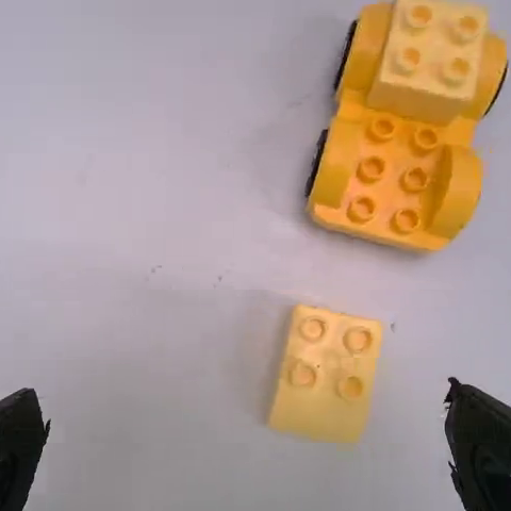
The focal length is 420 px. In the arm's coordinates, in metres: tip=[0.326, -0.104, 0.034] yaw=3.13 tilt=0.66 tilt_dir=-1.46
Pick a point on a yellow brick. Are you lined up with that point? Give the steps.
Yellow brick: at (328, 373)
Spot straight below the gripper: (262, 382)
Gap right in the picture ≈ 0.024 m
Gap up in the picture ≈ 0.005 m
Picture right, in the arm's axes = (cos(yaw), sin(yaw)) = (cos(3.13), sin(3.13)) = (-1.000, 0.012)
Picture up, in the arm's axes = (-sin(yaw), cos(yaw)) = (-0.012, -1.000)
Move = gap right · picture right + gap up · picture up = 0.024 · (-1.000, 0.012) + 0.005 · (-0.012, -1.000) = (-0.024, -0.005) m
Goal = tip + move = (0.326, -0.104) + (-0.024, -0.005) = (0.302, -0.109) m
Length of the move = √((-0.024)² + (-0.005)²) = 0.025 m
Lined up (within 0.02 m)? 0.025 ≥ 0.02, so no
